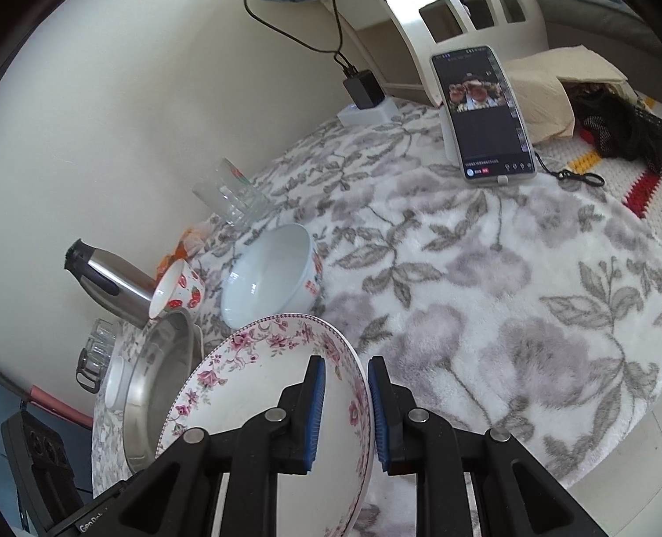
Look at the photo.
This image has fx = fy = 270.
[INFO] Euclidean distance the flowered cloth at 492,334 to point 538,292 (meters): 0.047
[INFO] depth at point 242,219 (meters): 0.440
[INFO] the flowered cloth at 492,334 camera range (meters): 0.152
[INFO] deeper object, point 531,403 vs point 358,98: point 358,98
